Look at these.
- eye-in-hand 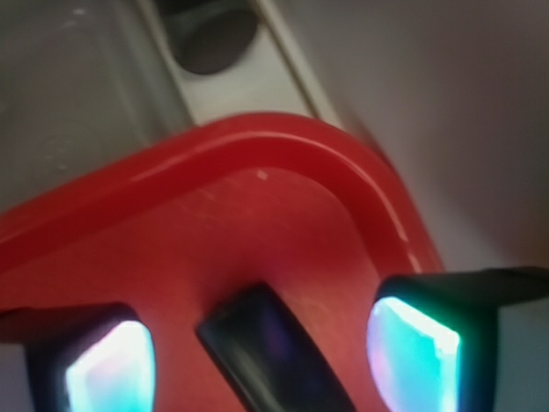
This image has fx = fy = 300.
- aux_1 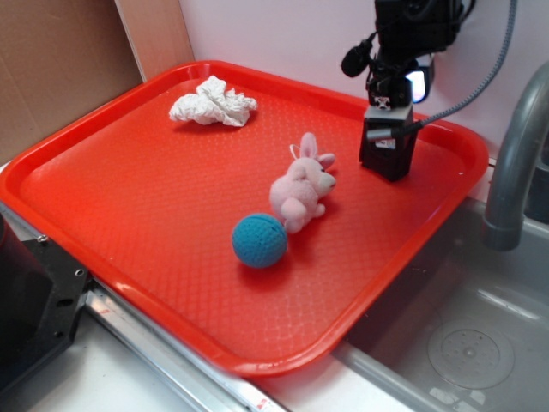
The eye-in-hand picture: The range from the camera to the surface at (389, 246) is 0.11m.
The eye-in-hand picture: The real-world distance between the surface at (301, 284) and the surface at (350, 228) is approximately 0.03m.
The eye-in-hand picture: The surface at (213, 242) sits 0.11m from the camera.
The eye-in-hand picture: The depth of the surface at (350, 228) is 0.12m.
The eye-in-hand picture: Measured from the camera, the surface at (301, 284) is 0.11m away.
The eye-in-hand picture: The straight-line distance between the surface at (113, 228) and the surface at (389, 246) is 0.10m.
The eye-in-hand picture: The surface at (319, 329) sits 0.11m from the camera.
